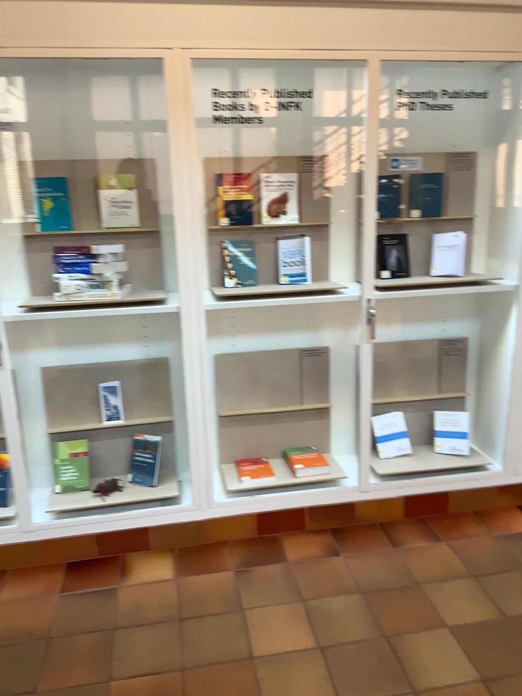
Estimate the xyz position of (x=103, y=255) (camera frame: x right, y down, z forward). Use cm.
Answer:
(-69, -37, 254)

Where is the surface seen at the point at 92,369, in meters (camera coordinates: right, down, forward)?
(-0.83, 0.15, 2.87)

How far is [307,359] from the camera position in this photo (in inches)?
119

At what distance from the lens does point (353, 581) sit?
244 centimetres

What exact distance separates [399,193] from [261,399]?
126 cm

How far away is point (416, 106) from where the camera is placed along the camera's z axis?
282 cm

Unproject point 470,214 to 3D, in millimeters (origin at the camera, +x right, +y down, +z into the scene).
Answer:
(1090, -650, 2994)

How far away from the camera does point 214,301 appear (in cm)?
261

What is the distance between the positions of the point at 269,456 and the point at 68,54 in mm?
2060

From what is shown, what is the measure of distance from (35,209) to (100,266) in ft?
1.39

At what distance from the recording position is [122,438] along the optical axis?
9.72 feet

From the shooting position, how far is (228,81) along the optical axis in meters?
2.65

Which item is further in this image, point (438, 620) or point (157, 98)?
point (157, 98)

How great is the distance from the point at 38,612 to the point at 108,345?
1.20 metres

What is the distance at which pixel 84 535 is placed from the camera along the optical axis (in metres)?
2.64

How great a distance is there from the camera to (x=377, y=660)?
79.6 inches

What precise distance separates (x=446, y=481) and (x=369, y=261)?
1211 mm

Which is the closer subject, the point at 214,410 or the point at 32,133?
the point at 32,133

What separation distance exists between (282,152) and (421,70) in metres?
0.78

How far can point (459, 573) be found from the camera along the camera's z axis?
2473mm

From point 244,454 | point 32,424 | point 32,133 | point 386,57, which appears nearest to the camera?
point 386,57

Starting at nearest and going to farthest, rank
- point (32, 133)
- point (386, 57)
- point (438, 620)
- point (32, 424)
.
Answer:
1. point (438, 620)
2. point (386, 57)
3. point (32, 133)
4. point (32, 424)

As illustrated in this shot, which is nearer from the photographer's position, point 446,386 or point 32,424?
point 32,424
